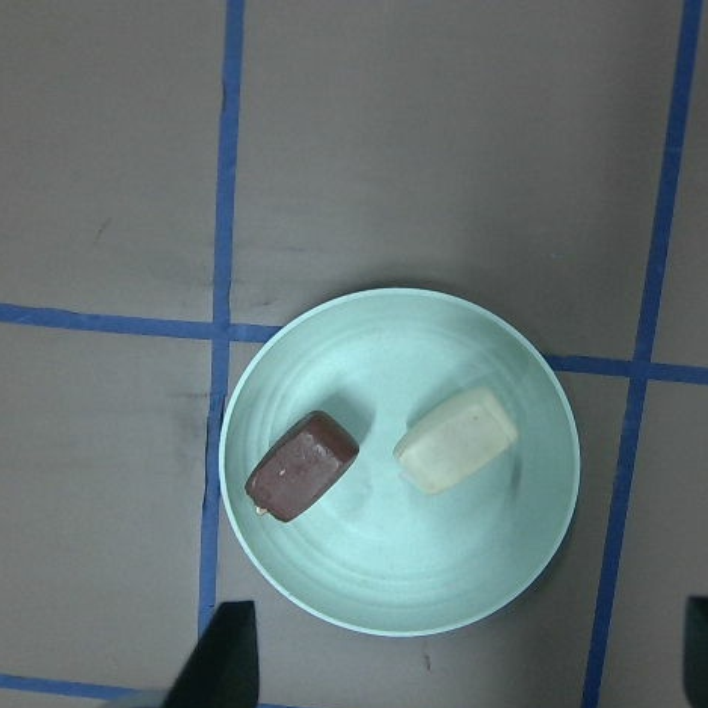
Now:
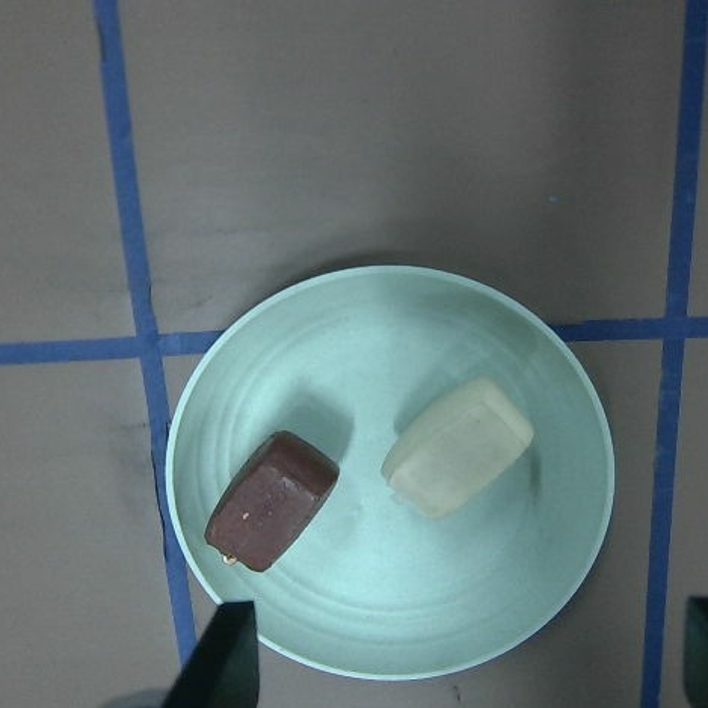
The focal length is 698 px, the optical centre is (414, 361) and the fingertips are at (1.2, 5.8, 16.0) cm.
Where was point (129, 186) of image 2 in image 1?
[226, 206]
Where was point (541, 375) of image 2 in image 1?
[529, 393]
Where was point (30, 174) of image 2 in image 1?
[152, 187]
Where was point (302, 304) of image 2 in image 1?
[348, 312]
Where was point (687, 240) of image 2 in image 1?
[655, 302]
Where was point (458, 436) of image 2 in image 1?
[459, 428]
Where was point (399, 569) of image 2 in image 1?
[394, 544]
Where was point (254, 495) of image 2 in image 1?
[292, 456]
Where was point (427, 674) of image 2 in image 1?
[407, 633]
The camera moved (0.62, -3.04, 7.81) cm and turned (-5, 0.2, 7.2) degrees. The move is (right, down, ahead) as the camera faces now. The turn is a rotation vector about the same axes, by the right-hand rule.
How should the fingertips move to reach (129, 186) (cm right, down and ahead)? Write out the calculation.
Same point in image 1: (226, 206)
Lens distortion: small
With the camera's turn undone = (226, 206) rotated by (5, -0.2, -7.2) degrees = (197, 166)
Shift in x = 197 − 129 = 68 px
Pixels from centre = 197 − 414 = -217 px
Depth = (focal length × move right − pixels from centre × move ahead) ÷ shift = (698 × 0.62 − (-217) × 7.81) ÷ 68 = (432.76 − (-1694.77)) ÷ 68 = 2127.53 ÷ 68 = 31.3 cm
Right of the camera = (x − centre x) × depth ÷ focal length = (129 − 414) × 31.3 ÷ 698 = -12.8 cm
Down from the camera = (y − centre y) × depth ÷ focal length = (186 − 361) × 31.3 ÷ 698 = -7.8 cm
Offset = (right, down, depth) − fingertips = (-12.8, -7.8, 31.3) − (1.2, 5.8, 16.0) = (-14.0, -13.6, 15.3) cm
Is that point where the fingertips would close? no
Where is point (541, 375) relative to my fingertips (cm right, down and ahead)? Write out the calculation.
Same point in image 1: (529, 393)
Lens distortion: small
With the camera's turn undone = (529, 393) rotated by (5, -0.2, -7.2) degrees = (526, 318)
Shift in y = 318 − 375 = -57 px
Pixels from centre = 318 − 361 = -43 px
Depth = (focal length × move down − pixels from centre × move ahead) ÷ shift = (698 × (-3.04) − (-43) × 7.81) ÷ (-57) = (-2121.92 − (-335.83)) ÷ (-57) = -1786.09 ÷ (-57) = 31.3 cm
Right of the camera = (x − centre x) × depth ÷ focal length = (541 − 414) × 31.3 ÷ 698 = 5.7 cm
Down from the camera = (y − centre y) × depth ÷ focal length = (375 − 361) × 31.3 ÷ 698 = 0.6 cm
Offset = (right, down, depth) − fingertips = (5.7, 0.6, 31.3) − (1.2, 5.8, 16.0) = (4.5, -5.2, 15.3) cm
Is that point where the fingertips would close? no
